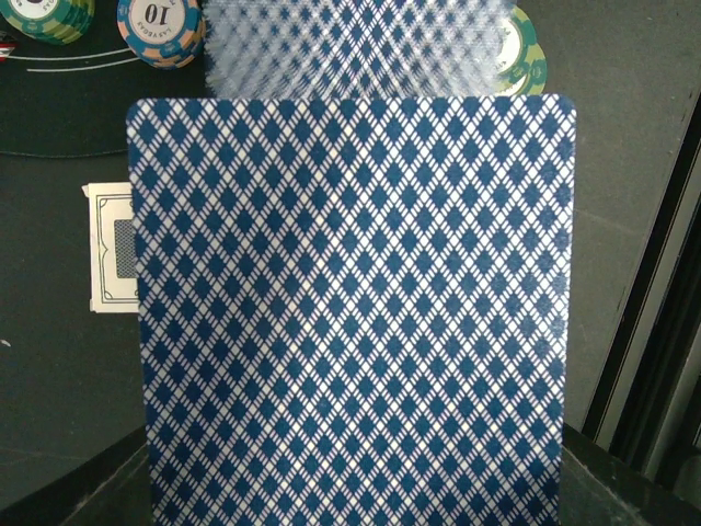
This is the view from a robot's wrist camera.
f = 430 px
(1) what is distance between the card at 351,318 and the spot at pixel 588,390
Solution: 207 millimetres.
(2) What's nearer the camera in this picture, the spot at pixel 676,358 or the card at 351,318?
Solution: The card at 351,318.
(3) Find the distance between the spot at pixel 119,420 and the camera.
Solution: 236 millimetres.
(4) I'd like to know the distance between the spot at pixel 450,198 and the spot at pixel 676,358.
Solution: 226 millimetres.
